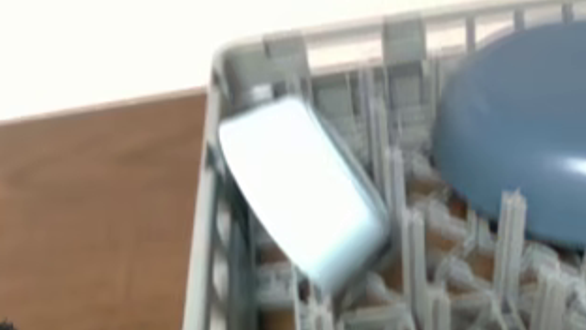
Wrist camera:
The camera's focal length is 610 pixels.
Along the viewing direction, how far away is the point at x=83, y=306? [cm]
42.1 cm
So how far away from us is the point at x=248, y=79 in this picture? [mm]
490 mm
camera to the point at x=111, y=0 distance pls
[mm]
574 mm
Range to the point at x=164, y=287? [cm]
42.3 cm
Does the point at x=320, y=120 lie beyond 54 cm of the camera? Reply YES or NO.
NO
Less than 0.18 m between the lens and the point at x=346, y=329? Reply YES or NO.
NO
